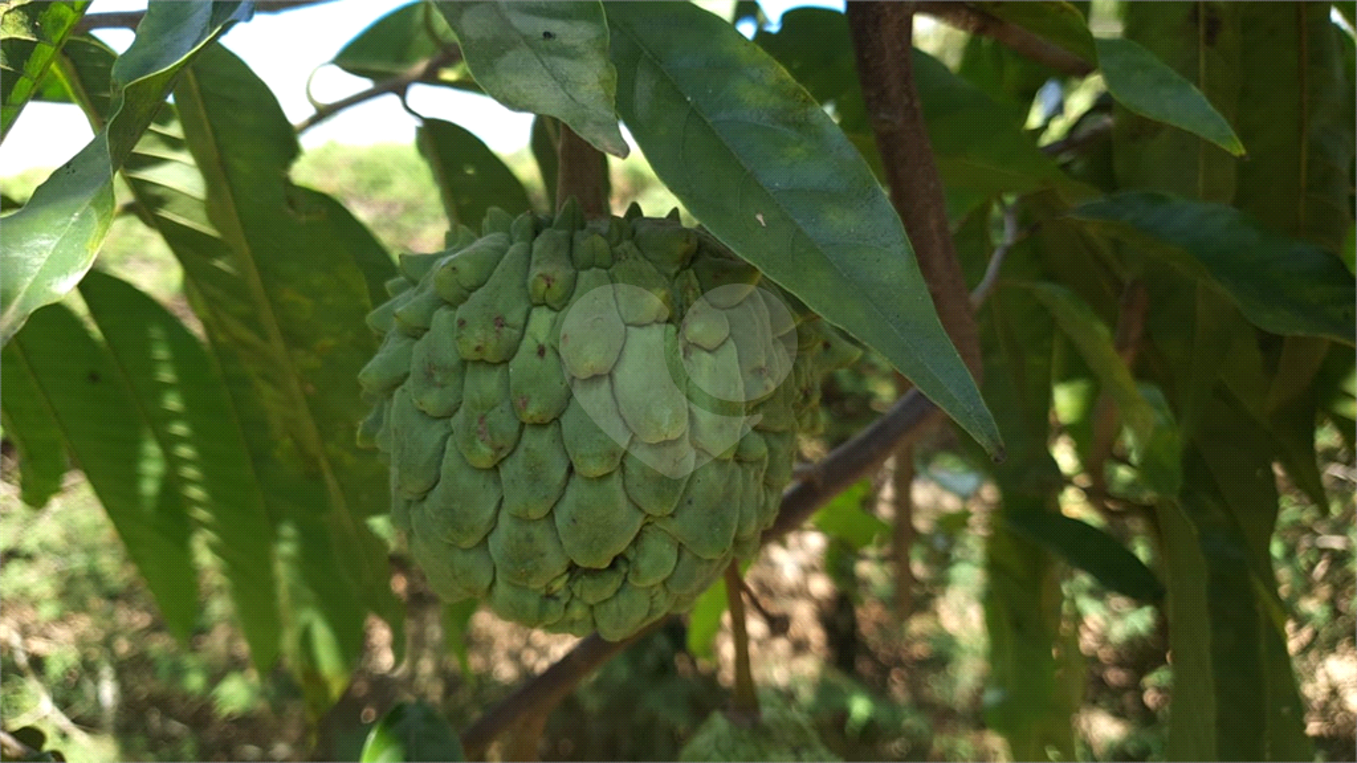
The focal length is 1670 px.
[request] From the camera's viewpoint, is the sugar apple fruit at x=586, y=416 closer in than the green leaf at x=277, y=353? Yes or no?
[reply] yes
[request] Find the depth of pixel x=895, y=264. Use meters. Roughly is fine. Just the number.
[reply] 0.24
[request] Would you say pixel x=640, y=600 or pixel x=277, y=288 is farther from the camera?
[reply] pixel x=277, y=288
[request] How far is the sugar apple fruit at x=586, y=416 from the green leaf at x=277, y=353? Use meters. Roughly is fine. Just the number.
[reply] 0.11
[request] quick q: pixel x=651, y=298 under 0.2 m from the cam? Yes or no?
[reply] no
